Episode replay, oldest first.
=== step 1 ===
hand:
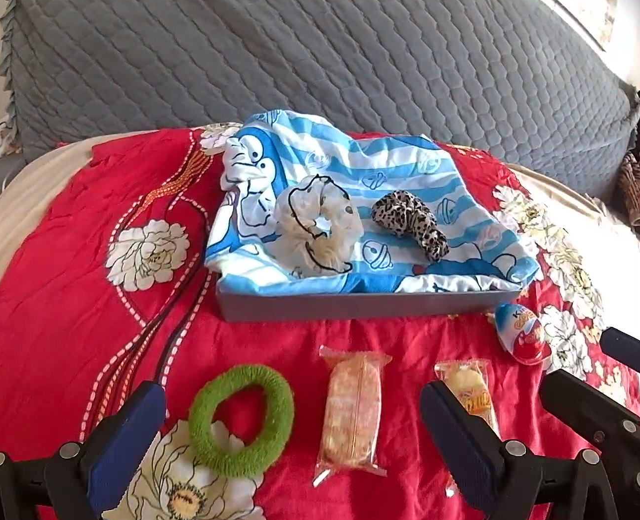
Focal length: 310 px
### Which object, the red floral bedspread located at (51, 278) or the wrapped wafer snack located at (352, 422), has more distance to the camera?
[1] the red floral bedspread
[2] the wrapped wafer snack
[1]

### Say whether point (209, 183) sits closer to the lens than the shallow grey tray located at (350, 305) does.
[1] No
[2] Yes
[1]

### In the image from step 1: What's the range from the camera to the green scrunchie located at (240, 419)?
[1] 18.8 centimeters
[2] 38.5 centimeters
[1]

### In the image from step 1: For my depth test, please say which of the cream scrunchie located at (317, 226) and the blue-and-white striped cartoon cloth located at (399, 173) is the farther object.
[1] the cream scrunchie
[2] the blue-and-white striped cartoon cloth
[2]

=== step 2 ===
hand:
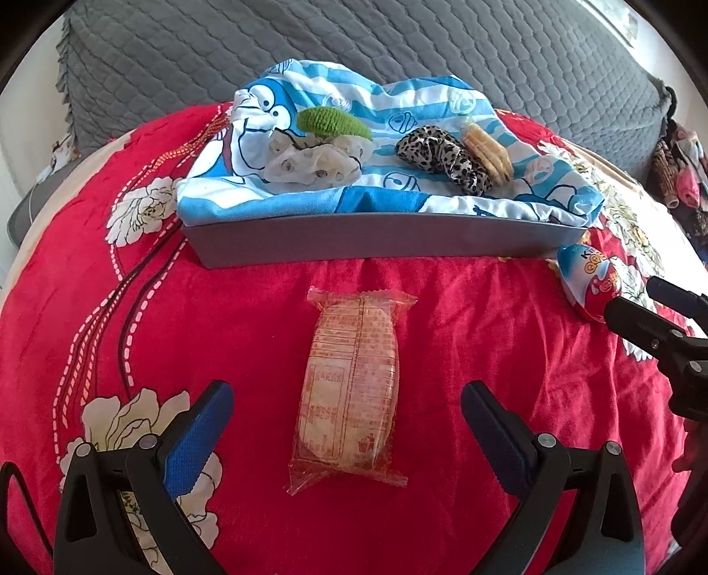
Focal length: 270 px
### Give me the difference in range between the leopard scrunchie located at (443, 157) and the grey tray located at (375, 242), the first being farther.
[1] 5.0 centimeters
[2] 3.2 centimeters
[2]

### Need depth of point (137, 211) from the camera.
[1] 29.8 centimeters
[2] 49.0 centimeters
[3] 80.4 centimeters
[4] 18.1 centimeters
[4]

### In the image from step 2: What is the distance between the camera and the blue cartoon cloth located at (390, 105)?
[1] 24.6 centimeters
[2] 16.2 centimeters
[1]

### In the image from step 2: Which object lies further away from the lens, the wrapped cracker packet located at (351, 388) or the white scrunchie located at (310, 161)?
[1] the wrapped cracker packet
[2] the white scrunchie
[2]

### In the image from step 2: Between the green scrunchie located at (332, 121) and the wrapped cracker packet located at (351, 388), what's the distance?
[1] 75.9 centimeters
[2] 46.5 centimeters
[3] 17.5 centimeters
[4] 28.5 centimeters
[3]

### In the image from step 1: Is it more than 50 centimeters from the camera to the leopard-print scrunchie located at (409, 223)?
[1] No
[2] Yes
[1]

